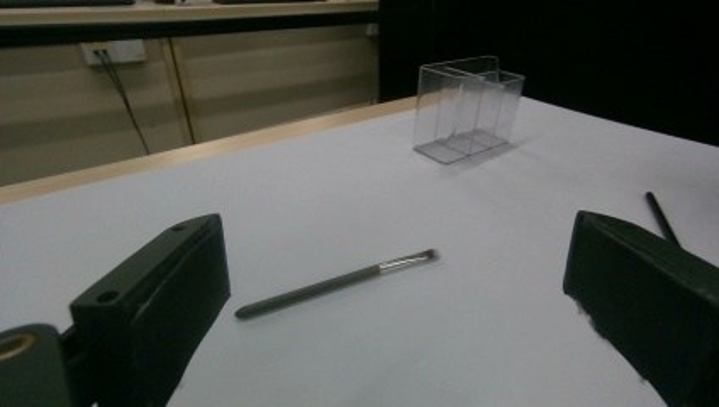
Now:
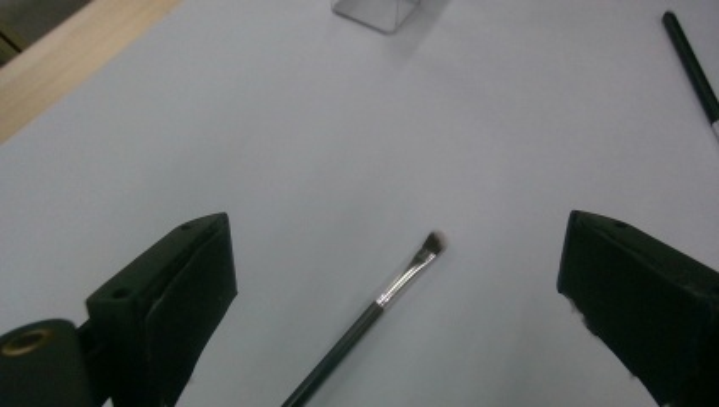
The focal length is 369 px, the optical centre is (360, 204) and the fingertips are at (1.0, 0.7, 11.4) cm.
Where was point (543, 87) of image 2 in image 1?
[541, 206]
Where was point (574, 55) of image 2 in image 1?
[570, 197]
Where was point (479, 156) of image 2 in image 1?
[481, 226]
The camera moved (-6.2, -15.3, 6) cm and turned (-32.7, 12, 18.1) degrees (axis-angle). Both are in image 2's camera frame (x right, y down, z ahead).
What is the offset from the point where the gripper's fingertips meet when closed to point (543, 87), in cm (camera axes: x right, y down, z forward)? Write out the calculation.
Same point in image 1: (541, 206)
Lens distortion: small
Without the rotation = (541, 206) rotated by (32.7, -12, -18.1) degrees = (435, -74)
Disparity in y = -74 - 87 = -161 px
Pixels from centre = -74 - 204 = -278 px
Depth = (focal length * move down - pixels from centre * move ahead) / disparity = (369 * (-15.3) - (-278) * 6) / (-161) = (-5645.7 - (-1668)) / (-161) = -3977.7 / (-161) = 24.7 cm
Right of the camera ≈ 12.4 cm
Down from the camera ≈ -7.9 cm
Offset = (right, down, depth) - fingertips = (12.4, -7.9, 24.7) - (1.0, 0.7, 11.4) = (11.4, -8.6, 13.3) cm
Between the fingers? no
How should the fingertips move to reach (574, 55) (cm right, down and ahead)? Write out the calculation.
Same point in image 1: (570, 197)
Lens distortion: small
Without the rotation = (570, 197) rotated by (32.7, -12, -18.1) degrees = (464, -96)
Disparity in y = -96 - 55 = -151 px
Pixels from centre = -96 - 204 = -300 px
Depth = (focal length * move down - pixels from centre * move ahead) / disparity = (369 * (-15.3) - (-300) * 6) / (-151) = (-5645.7 - (-1800)) / (-151) = -3845.7 / (-151) = 25.5 cm
Right of the camera ≈ 14.9 cm
Down from the camera ≈ -10.4 cm
Offset = (right, down, depth) - fingertips = (14.9, -10.4, 25.5) - (1.0, 0.7, 11.4) = (13.9, -11.1, 14.1) cm
Between the fingers? no
